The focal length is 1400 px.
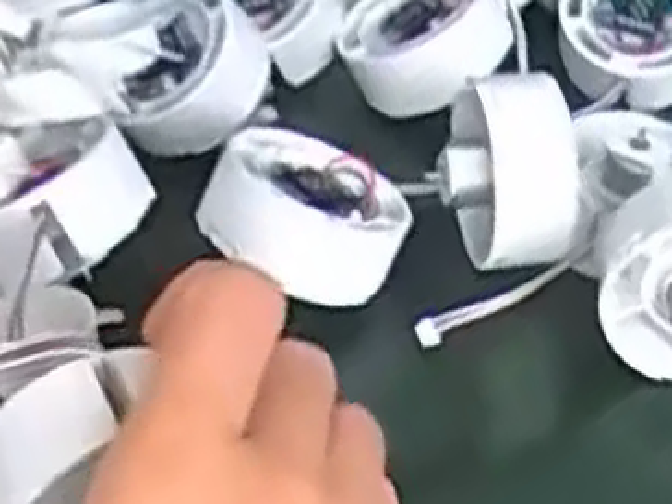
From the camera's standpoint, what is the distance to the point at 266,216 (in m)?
0.373

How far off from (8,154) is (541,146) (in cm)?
14.2

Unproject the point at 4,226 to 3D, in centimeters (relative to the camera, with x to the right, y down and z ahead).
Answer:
(-8.5, -0.7, 37.2)

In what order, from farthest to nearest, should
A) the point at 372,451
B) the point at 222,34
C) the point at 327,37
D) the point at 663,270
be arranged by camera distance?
the point at 327,37
the point at 222,34
the point at 663,270
the point at 372,451

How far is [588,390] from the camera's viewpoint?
1.252 ft

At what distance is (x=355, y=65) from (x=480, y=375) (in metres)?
0.132

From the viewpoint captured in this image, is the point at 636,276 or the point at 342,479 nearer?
the point at 342,479

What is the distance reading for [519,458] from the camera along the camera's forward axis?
0.368 m

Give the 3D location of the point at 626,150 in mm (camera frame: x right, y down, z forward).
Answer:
(85, -30, 405)

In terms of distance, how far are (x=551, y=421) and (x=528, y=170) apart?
0.226 feet

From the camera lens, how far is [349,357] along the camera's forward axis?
0.386 metres

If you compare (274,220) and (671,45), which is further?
(671,45)

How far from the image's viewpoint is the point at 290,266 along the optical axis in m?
0.376

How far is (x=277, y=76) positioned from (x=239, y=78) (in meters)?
0.033

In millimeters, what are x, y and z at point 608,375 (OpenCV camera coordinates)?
(75, 34, 383)

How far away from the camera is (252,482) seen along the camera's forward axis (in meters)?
0.268

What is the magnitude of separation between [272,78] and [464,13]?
0.068 metres

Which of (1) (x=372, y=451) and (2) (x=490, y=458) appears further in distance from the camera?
(2) (x=490, y=458)

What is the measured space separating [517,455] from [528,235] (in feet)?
0.201

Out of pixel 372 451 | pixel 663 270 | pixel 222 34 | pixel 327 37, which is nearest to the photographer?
pixel 372 451

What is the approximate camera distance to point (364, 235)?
38.6 centimetres

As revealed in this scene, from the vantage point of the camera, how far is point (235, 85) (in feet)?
1.445

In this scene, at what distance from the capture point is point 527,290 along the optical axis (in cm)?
39.9
